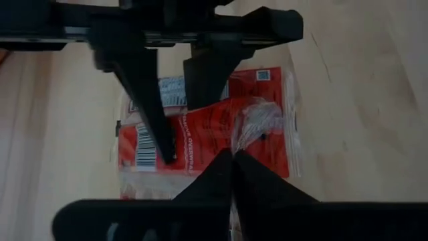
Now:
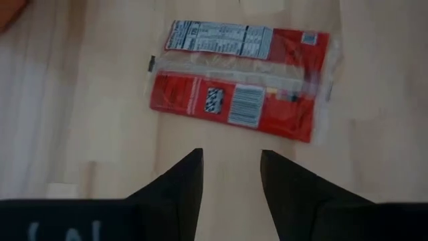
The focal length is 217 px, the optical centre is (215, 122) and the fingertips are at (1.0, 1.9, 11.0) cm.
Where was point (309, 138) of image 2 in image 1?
[288, 171]
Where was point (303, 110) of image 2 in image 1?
[275, 146]
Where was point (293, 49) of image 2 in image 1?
[251, 89]
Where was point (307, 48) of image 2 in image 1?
[263, 84]
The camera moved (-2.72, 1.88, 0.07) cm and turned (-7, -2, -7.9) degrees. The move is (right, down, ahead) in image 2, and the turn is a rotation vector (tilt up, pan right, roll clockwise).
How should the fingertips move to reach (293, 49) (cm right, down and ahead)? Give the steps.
In image 1: (251, 89)
Lens distortion: small
With the camera's turn undone = (251, 89) rotated by (7, 2, 7.9) degrees = (266, 67)
Shift in x = 266 - 293 = -27 px
Pixels from centre = 266 - 215 = 51 px
Depth = (focal length · move right - pixels from centre · move ahead) / shift = (217 · (-2.72) - 51 · 0.07) / (-27) = (-590.24 - 3.57) / (-27) = -593.81 / (-27) = 22.0 cm
Right of the camera = (x - centre x) · depth / focal length = (293 - 215) · 22.0 / 217 = 7.9 cm
Down from the camera = (y - centre y) · depth / focal length = (49 - 122) · 22.0 / 217 = -7.4 cm
Offset = (right, down, depth) - fingertips = (7.9, -7.4, 22.0) - (1.0, 1.9, 11.0) = (6.9, -9.3, 11.0) cm
Would the fingertips close on that exact spot? no
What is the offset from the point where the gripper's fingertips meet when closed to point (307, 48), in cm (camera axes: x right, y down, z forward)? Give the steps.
In image 1: (263, 84)
Lens distortion: small
With the camera's turn undone = (263, 84) rotated by (7, 2, 7.9) degrees = (279, 63)
Shift in x = 279 - 307 = -28 px
Pixels from centre = 279 - 215 = 64 px
Depth = (focal length · move right - pixels from centre · move ahead) / shift = (217 · (-2.72) - 64 · 0.07) / (-28) = (-590.24 - 4.48) / (-28) = -594.72 / (-28) = 21.2 cm
Right of the camera = (x - centre x) · depth / focal length = (307 - 215) · 21.2 / 217 = 9.0 cm
Down from the camera = (y - centre y) · depth / focal length = (48 - 122) · 21.2 / 217 = -7.2 cm
Offset = (right, down, depth) - fingertips = (9.0, -7.2, 21.2) - (1.0, 1.9, 11.0) = (8.0, -9.1, 10.2) cm
Would the fingertips close on that exact spot? no
